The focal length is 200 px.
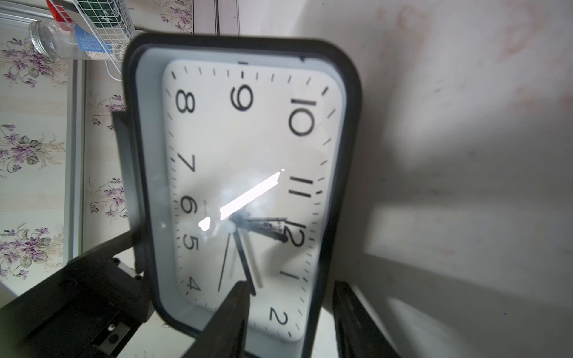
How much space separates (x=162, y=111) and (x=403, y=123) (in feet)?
0.336

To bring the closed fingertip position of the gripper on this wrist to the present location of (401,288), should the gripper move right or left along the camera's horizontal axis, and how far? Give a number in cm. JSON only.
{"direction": "right", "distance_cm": 4.4}

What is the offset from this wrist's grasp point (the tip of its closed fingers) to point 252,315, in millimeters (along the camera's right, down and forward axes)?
(-19, 17, 10)

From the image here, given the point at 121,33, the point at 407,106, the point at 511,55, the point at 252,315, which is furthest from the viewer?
the point at 121,33

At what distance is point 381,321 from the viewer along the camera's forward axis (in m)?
0.089

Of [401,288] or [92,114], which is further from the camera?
[92,114]

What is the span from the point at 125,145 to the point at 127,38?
18.15 inches

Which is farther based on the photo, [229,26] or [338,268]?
[229,26]

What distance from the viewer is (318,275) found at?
83 mm

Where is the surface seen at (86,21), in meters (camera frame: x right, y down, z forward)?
(-0.343, -0.247, 0.339)

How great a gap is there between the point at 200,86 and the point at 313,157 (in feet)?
0.178

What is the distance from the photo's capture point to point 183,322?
111 millimetres

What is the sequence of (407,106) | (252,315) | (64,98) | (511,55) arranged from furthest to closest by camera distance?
(64,98) → (252,315) → (407,106) → (511,55)

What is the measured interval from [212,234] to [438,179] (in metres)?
0.098

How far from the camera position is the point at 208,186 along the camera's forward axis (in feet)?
0.309

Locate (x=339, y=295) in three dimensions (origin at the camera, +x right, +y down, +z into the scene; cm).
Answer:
(2.1, 4.5, 8.2)

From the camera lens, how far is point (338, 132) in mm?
69

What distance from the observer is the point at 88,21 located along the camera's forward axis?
1.118 feet

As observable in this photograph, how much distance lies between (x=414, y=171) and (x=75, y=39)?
0.619 meters

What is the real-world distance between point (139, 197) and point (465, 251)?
0.431 ft

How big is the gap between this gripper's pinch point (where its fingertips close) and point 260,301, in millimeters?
18

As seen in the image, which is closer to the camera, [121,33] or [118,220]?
[121,33]

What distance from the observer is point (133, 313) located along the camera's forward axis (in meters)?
0.150

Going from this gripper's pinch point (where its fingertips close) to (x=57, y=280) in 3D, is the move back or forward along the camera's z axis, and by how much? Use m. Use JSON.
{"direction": "forward", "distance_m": 0.040}

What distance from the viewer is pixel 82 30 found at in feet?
1.235

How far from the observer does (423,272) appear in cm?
7.1

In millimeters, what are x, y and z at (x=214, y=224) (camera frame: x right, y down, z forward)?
(-36, 21, 98)
